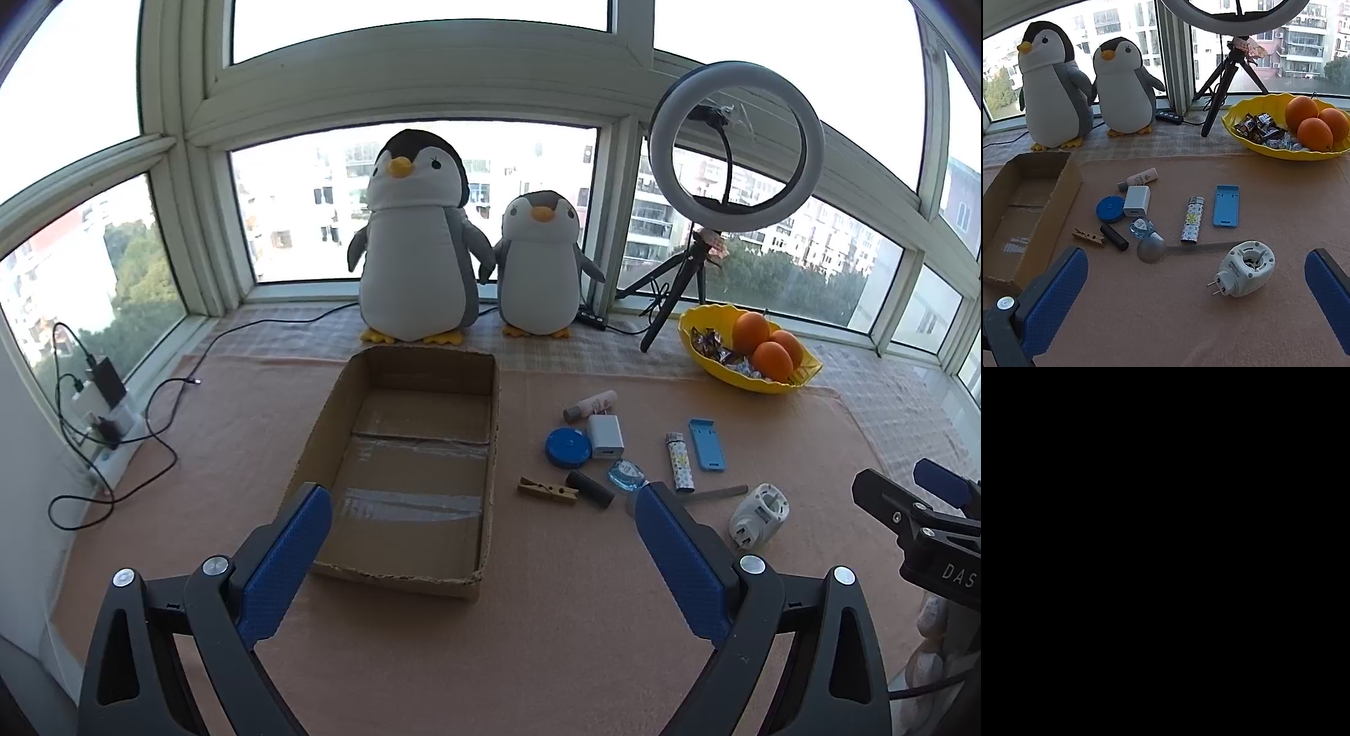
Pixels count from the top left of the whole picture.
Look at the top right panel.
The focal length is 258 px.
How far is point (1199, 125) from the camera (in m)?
0.576
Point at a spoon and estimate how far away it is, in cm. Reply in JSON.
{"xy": [1178, 250], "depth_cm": 34.8}
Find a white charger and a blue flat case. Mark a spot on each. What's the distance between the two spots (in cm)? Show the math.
White charger: at (1137, 200), depth ≈ 39.4 cm
Blue flat case: at (1226, 204), depth ≈ 39.8 cm
Difference across the image ≈ 14.0 cm
Depth difference = 39.8 - 39.4 = 0.4 cm
Distance = √(difference across the image² + depth difference²) = √(14.0² + 0.4²) = 14.0 cm
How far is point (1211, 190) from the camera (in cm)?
42.9
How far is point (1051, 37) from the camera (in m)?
0.429
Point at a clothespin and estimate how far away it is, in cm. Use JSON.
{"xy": [1088, 237], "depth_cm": 35.8}
